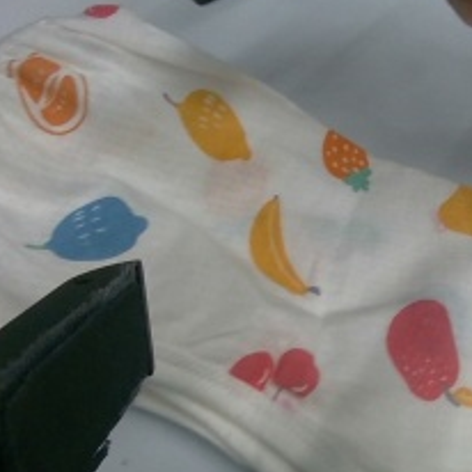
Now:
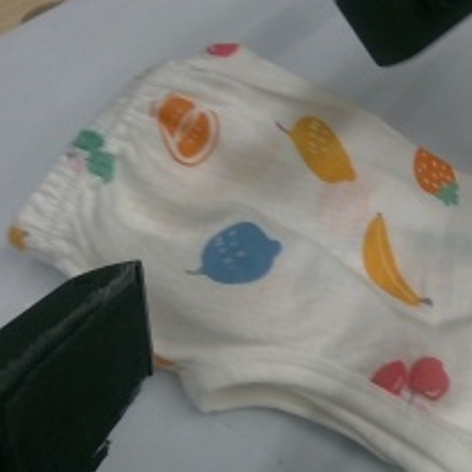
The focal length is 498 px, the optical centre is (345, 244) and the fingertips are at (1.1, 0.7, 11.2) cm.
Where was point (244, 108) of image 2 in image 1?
[123, 76]
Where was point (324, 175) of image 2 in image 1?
[214, 152]
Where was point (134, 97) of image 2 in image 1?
out of view
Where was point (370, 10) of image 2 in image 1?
out of view
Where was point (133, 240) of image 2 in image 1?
out of view
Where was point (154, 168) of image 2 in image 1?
[6, 132]
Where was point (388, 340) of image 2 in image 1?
[253, 328]
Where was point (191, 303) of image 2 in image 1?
[21, 279]
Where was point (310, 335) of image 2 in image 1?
[161, 320]
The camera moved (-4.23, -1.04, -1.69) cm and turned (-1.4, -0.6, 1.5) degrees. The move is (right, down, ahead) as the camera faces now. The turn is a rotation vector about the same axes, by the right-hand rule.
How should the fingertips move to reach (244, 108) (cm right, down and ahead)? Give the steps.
Same point in image 1: (123, 76)
Lens distortion: small
With the camera's turn undone = (123, 76) rotated by (1.4, 0.6, -1.5) degrees = (123, 69)
Disparity in x = 123 − 244 = -121 px
Pixels from centre = 123 − 345 = -222 px
Depth = (focal length × move right − pixels from centre × move ahead) ÷ disparity = (498 × (-4.23) − (-222) × (-1.69)) ÷ (-121) = (-2106.54 − 375.18) ÷ (-121) = -2481.72 ÷ (-121) = 20.5 cm
Right of the camera = (x − centre x) × depth ÷ focal length = (244 − 345) × 20.5 ÷ 498 = -4.2 cm
Down from the camera = (y − centre y) × depth ÷ focal length = (108 − 244) × 20.5 ÷ 498 = -5.6 cm
From the fingertips = (right, down, depth) − fingertips = (-4.2, -5.6, 20.5) − (1.1, 0.7, 11.2) = (-5.3, -6.3, 9.3) cm
Would the fingertips close on that exact spot? no
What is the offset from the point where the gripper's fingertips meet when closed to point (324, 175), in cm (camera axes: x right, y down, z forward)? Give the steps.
Same point in image 1: (214, 152)
Lens distortion: small
With the camera's turn undone = (214, 152) rotated by (1.4, 0.6, -1.5) degrees = (216, 143)
Disparity in x = 216 − 324 = -108 px
Pixels from centre = 216 − 345 = -129 px
Depth = (focal length × move right − pixels from centre × move ahead) ÷ disparity = (498 × (-4.23) − (-129) × (-1.69)) ÷ (-108) = (-2106.54 − 218.01) ÷ (-108) = -2324.55 ÷ (-108) = 21.5 cm
Right of the camera = (x − centre x) × depth ÷ focal length = (324 − 345) × 21.5 ÷ 498 = -0.9 cm
Down from the camera = (y − centre y) × depth ÷ focal length = (175 − 244) × 21.5 ÷ 498 = -3.0 cm
From the fingertips = (right, down, depth) − fingertips = (-0.9, -3.0, 21.5) − (1.1, 0.7, 11.2) = (-2.0, -3.7, 10.3) cm
Would the fingertips close on that exact spot? no
